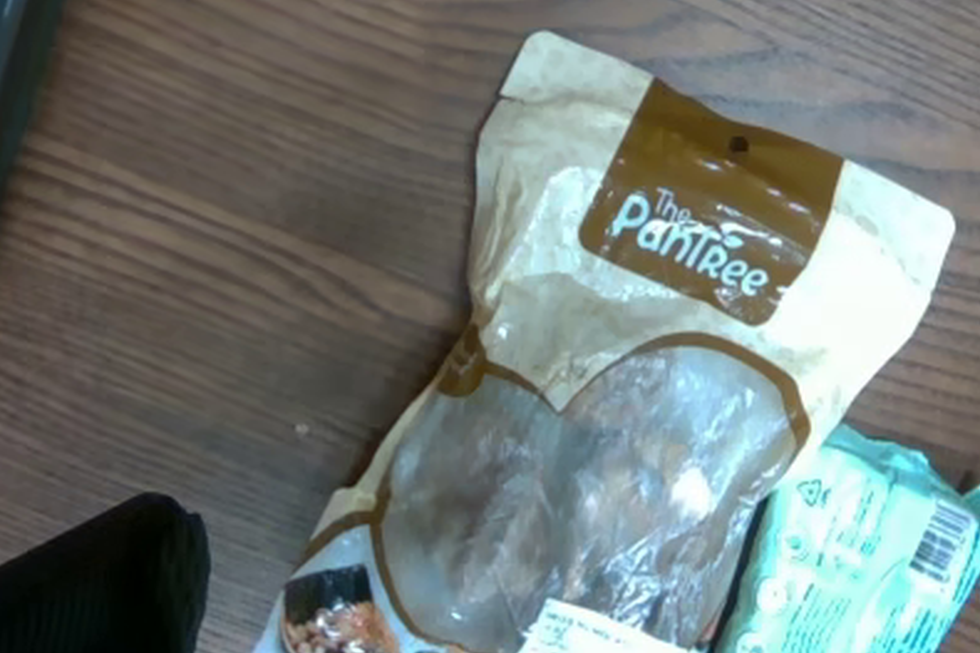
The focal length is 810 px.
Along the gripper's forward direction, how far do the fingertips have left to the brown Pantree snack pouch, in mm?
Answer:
Around 154 millimetres to go.
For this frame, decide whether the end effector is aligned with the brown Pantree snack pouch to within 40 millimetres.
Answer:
no
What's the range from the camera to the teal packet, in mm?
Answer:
The teal packet sits about 269 millimetres away.
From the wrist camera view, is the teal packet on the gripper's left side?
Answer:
no
